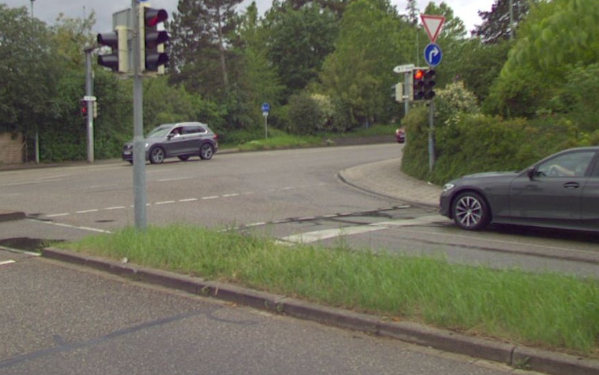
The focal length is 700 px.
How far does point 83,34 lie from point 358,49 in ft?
82.3

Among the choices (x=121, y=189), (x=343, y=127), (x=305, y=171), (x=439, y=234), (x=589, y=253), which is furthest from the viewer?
(x=343, y=127)

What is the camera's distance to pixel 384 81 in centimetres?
5519

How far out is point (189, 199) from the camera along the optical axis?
57.0 feet

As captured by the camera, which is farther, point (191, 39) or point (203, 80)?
point (191, 39)

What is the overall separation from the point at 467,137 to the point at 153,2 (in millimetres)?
10964

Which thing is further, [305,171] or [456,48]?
[456,48]

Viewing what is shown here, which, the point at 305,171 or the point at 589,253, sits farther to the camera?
the point at 305,171

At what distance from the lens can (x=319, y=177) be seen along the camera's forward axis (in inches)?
922

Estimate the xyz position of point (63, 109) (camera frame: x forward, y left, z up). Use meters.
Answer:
(36.01, 12.61, 4.00)

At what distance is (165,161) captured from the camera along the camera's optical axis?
1134 inches

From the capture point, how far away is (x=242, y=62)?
6226cm

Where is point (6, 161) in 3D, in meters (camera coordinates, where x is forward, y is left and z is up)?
(35.34, 15.45, 1.32)

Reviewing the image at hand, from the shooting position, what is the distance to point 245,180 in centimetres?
2228

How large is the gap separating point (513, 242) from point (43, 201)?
36.7ft

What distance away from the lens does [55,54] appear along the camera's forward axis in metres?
37.2

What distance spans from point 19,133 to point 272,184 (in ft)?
66.1

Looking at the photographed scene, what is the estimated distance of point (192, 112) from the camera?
49944mm

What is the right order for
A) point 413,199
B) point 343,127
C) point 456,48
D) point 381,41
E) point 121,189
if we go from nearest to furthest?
point 413,199 < point 121,189 < point 343,127 < point 381,41 < point 456,48

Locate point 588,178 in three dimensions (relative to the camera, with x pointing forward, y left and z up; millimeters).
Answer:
(11041, -4230, 161)

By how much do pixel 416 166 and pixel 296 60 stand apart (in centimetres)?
5802

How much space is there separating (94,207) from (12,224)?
329 cm

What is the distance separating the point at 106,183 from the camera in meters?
22.1
